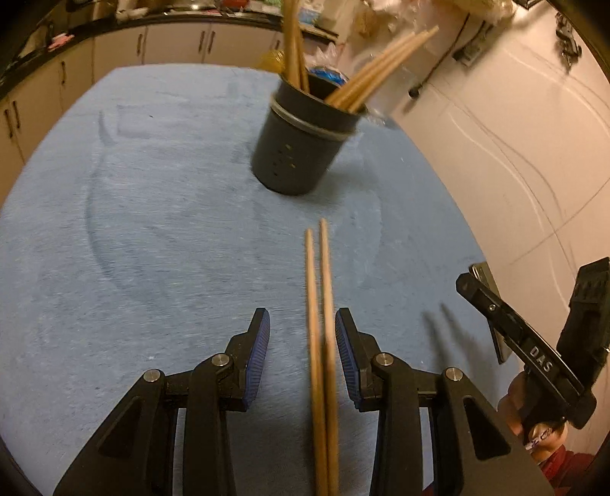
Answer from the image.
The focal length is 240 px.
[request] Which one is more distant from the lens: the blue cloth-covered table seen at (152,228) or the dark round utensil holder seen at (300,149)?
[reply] dark round utensil holder
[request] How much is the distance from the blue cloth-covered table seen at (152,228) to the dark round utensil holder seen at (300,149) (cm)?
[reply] 13.5
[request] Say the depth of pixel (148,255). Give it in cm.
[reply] 14.3
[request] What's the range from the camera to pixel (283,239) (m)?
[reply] 0.195
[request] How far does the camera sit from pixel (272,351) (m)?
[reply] 0.145
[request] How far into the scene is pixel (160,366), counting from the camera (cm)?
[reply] 11.2
